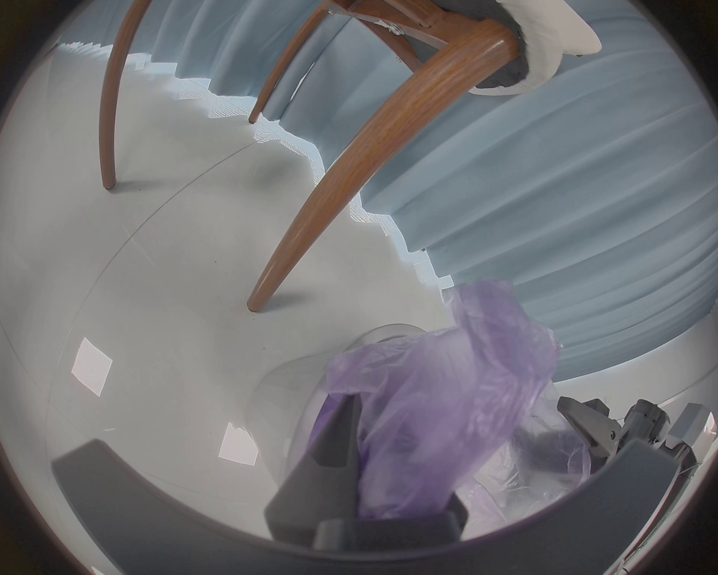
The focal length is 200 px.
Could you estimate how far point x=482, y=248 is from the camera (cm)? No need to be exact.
60 centimetres
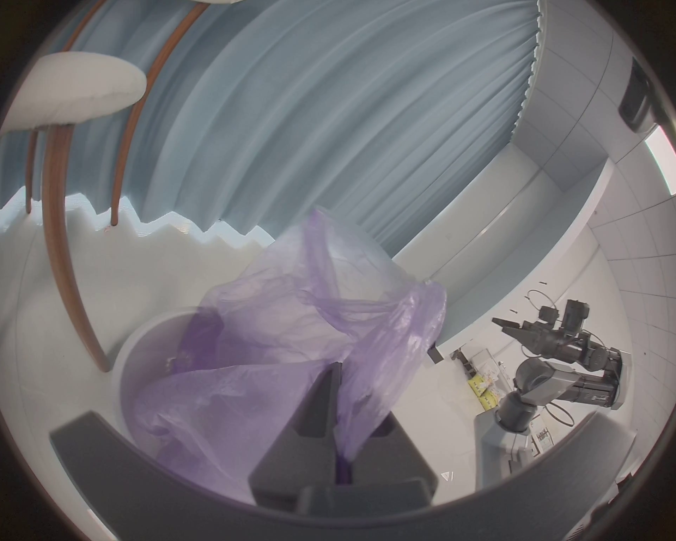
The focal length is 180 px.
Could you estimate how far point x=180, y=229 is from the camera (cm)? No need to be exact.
52 centimetres
